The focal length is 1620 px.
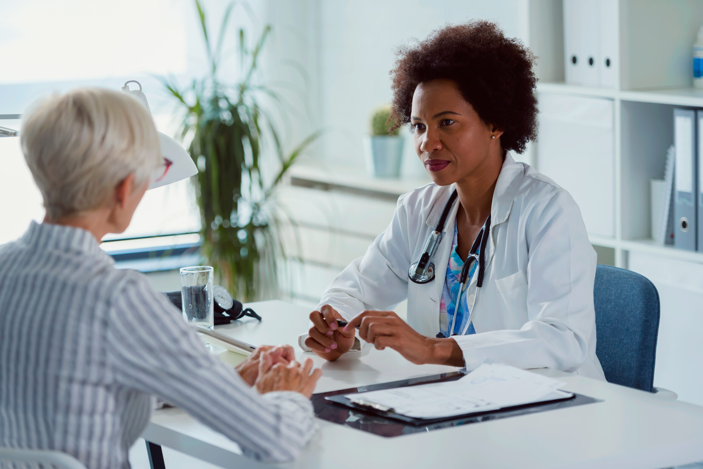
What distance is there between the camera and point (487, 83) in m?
4.11

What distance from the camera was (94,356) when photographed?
215 centimetres

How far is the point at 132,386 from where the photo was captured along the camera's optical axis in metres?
2.19

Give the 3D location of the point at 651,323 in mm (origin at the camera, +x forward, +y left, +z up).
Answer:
(3768, -696, -208)

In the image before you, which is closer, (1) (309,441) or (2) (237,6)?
(1) (309,441)

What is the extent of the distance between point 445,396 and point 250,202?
4.91 metres

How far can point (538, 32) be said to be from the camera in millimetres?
5884

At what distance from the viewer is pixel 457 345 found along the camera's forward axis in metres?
3.36

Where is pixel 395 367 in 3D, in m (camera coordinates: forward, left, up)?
(3.38, -0.09, -0.28)

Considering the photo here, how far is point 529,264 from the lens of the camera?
3716 mm

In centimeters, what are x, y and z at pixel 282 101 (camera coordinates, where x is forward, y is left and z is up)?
(911, 39, 75)

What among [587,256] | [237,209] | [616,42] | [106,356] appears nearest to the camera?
[106,356]

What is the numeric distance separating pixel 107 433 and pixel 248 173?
5.40 metres

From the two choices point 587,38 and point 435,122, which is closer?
point 435,122

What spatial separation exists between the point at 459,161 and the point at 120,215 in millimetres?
1840

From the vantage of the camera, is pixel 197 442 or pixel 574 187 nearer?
pixel 197 442

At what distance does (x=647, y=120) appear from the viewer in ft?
18.0

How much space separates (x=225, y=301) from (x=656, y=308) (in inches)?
44.8

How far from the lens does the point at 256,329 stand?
4123 millimetres

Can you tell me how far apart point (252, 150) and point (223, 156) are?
0.14 m

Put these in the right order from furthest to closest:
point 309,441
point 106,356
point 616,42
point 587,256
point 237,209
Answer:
point 237,209, point 616,42, point 587,256, point 309,441, point 106,356

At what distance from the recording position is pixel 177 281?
8.69m

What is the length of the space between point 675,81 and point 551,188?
6.13 feet
